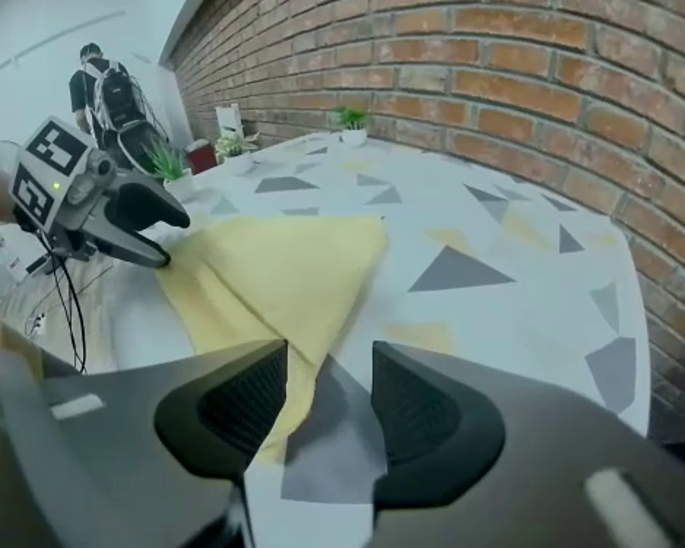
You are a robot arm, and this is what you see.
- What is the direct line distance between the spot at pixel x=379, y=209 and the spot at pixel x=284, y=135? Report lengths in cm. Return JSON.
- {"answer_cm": 70}
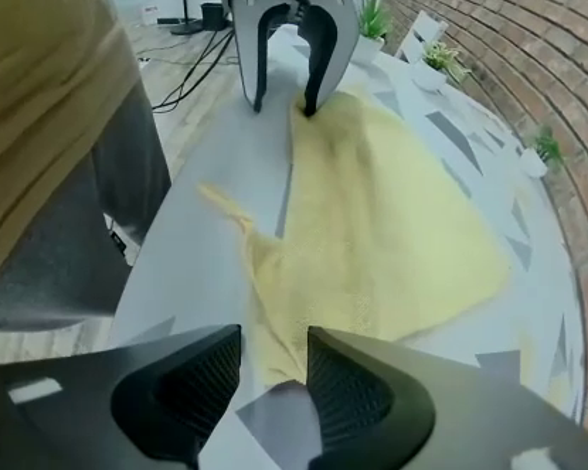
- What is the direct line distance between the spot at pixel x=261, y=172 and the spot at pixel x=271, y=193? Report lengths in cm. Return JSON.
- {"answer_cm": 2}
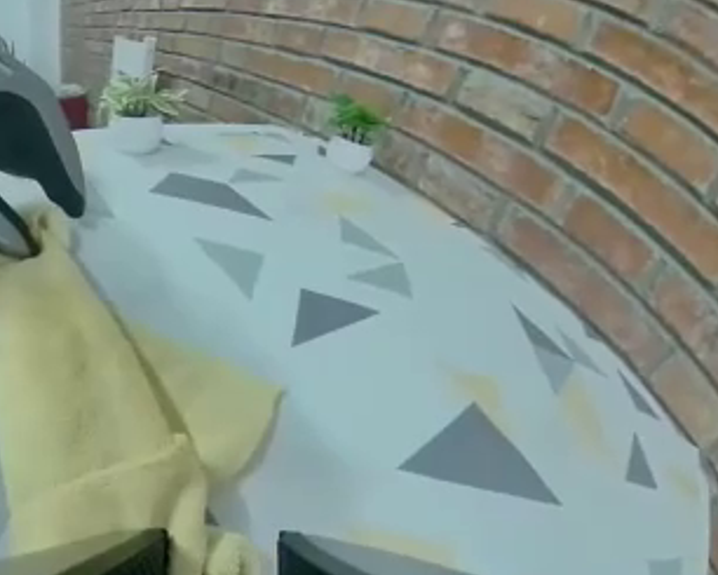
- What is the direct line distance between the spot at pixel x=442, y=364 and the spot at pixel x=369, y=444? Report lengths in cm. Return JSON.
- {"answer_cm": 9}
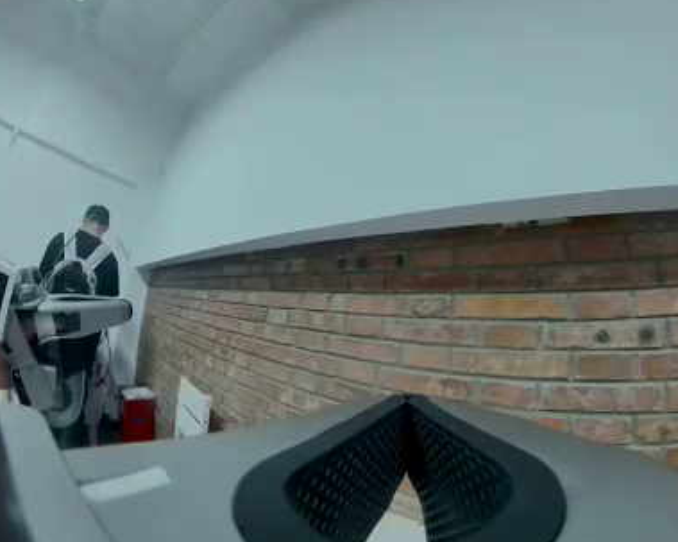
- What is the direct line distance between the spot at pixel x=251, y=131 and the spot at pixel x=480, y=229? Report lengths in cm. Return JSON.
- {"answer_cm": 109}
